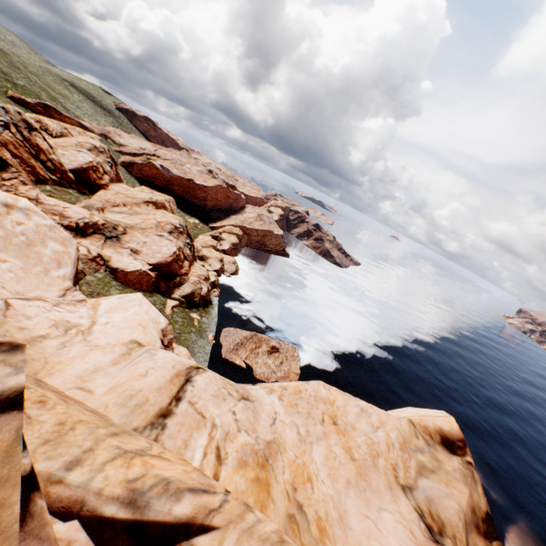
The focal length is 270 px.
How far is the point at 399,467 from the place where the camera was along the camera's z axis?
1077 centimetres

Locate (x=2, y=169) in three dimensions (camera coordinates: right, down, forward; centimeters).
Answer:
(-3634, -1391, 3662)

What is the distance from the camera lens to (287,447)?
902 cm

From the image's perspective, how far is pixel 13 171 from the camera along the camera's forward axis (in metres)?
37.2

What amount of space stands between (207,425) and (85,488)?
11.5ft

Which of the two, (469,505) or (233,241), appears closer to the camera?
(469,505)

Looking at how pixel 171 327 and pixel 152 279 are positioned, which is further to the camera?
pixel 152 279

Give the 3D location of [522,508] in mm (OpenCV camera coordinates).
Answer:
(36305, 34195, 39719)

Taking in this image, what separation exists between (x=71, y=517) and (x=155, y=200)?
203ft

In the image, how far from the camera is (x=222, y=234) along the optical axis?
235 feet

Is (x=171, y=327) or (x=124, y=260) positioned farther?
(x=124, y=260)

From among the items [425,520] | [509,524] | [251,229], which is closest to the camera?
[425,520]

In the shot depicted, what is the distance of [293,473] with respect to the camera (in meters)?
8.00

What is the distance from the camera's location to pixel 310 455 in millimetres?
9484

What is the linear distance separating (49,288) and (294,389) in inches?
496

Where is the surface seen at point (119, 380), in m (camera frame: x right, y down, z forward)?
(-4.58, 3.23, 8.16)

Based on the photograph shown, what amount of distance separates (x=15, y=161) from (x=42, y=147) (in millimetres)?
5831

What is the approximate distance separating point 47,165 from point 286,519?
55760 mm

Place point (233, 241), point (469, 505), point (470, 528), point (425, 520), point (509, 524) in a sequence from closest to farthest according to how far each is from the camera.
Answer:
point (425, 520) < point (470, 528) < point (469, 505) < point (509, 524) < point (233, 241)

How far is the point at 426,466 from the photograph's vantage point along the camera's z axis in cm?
1163

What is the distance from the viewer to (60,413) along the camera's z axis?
5777mm

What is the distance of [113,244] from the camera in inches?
1592

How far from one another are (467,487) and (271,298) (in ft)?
165
